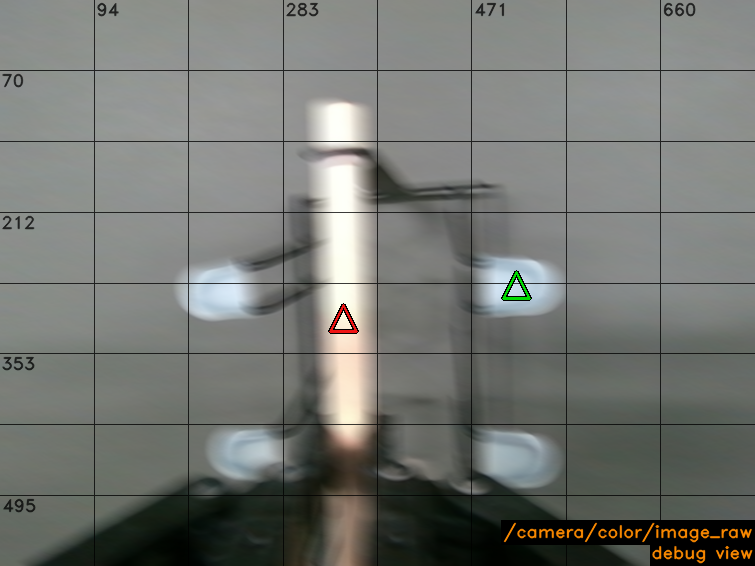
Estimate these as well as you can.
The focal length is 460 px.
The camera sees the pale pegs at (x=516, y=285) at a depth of 15 centimetres.
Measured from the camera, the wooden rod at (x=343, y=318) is 14 centimetres away.
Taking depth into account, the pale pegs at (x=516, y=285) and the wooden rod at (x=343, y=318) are 6 centimetres apart.
